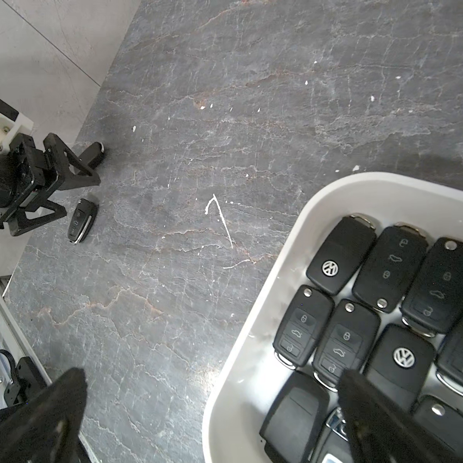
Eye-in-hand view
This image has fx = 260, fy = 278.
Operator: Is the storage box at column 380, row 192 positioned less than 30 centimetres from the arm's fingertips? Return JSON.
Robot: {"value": true}
